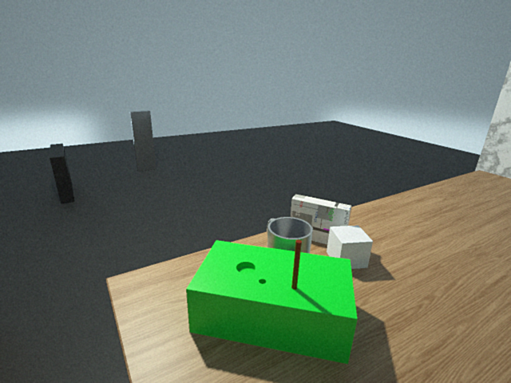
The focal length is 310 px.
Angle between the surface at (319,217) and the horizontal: 90°
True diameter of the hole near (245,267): 3 centimetres
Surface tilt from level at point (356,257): 90°
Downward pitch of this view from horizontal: 23°
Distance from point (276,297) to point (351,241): 21 centimetres
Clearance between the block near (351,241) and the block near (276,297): 7 centimetres
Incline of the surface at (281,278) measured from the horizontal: 0°
